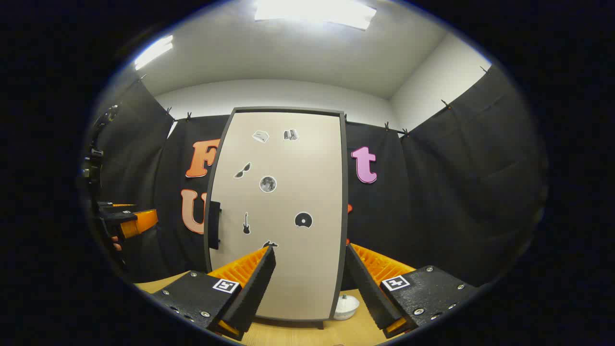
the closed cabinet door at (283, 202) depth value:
363 mm
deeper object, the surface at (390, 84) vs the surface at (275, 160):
the surface at (390, 84)
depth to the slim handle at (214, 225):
340 mm
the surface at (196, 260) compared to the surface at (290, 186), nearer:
the surface at (290, 186)
